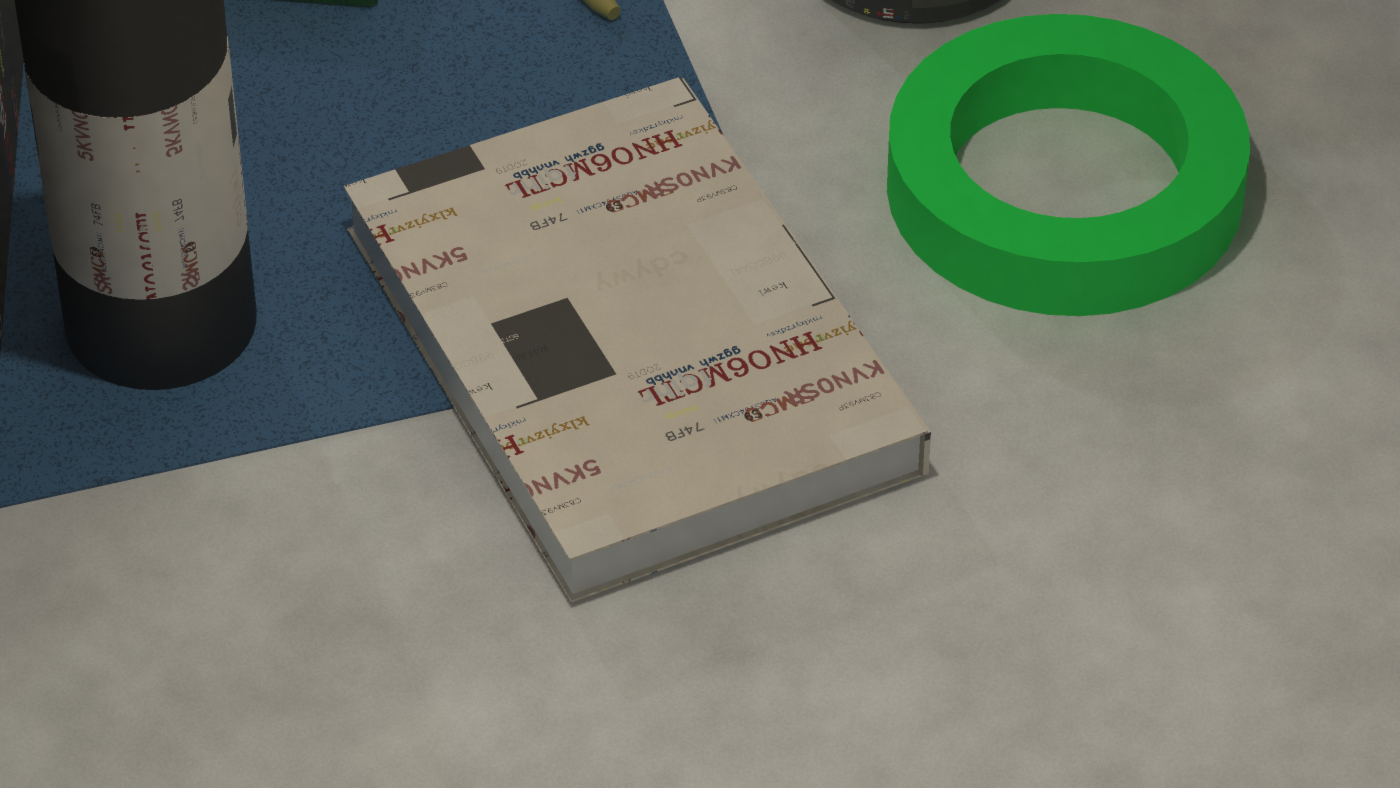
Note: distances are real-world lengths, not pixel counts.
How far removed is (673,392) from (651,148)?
0.107 metres

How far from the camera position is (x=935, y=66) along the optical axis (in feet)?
4.681

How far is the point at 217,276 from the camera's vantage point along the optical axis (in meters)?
1.338

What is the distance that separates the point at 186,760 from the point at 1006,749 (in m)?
0.235

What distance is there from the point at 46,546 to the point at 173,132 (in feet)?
0.435

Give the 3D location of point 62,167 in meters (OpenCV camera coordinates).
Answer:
(-0.188, -0.067, 1.300)

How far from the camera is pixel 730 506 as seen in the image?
1307 millimetres

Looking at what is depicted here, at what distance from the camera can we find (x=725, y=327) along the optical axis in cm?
135.1

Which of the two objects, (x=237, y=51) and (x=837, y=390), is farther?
(x=237, y=51)

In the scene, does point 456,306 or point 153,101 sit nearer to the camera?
point 153,101

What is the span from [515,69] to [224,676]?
0.271 m

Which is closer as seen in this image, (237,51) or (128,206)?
(128,206)

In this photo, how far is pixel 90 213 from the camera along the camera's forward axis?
4.291 feet

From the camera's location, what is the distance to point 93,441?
1345 millimetres

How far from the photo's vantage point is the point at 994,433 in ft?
4.424

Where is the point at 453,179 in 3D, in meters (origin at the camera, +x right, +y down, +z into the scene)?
(-0.078, -0.068, 1.396)

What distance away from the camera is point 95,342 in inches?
53.22
